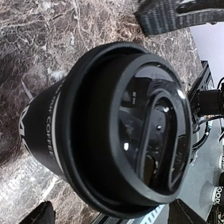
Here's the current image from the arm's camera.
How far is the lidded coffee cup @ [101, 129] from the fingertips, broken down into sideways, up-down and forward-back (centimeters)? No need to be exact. Left by 0cm; up by 6cm; back by 1cm
